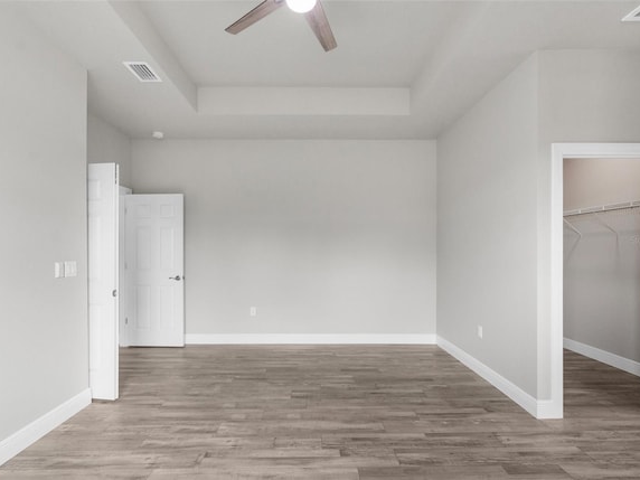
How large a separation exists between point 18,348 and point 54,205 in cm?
102

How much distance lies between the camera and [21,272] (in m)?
2.49

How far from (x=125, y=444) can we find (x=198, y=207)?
334 centimetres

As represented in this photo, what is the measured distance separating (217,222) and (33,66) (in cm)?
294

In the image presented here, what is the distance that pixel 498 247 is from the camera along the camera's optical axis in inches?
144

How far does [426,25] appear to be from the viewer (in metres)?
3.19

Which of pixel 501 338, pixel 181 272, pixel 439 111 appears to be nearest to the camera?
pixel 501 338

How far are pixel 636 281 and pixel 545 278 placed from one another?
192 centimetres

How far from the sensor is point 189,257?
5.34 m

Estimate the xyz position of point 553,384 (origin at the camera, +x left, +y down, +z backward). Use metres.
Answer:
(-1.78, 1.10, -3.02)

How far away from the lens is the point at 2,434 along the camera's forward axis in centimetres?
234

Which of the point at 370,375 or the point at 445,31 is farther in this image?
the point at 370,375

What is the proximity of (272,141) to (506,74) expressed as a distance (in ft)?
9.84

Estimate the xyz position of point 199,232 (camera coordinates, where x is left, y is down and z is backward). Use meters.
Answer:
(1.66, -0.11, -5.36)

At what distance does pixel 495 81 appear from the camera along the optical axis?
3.60m

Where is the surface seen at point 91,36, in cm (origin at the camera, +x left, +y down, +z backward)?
(163, -145, -277)

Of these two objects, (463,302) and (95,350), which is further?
(463,302)

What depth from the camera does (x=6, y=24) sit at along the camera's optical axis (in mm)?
2392

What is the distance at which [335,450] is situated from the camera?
2522 millimetres

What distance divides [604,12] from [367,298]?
151 inches

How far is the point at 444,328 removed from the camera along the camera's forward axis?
5.12 metres

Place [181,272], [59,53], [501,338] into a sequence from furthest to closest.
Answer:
1. [181,272]
2. [501,338]
3. [59,53]

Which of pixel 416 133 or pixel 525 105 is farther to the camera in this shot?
pixel 416 133
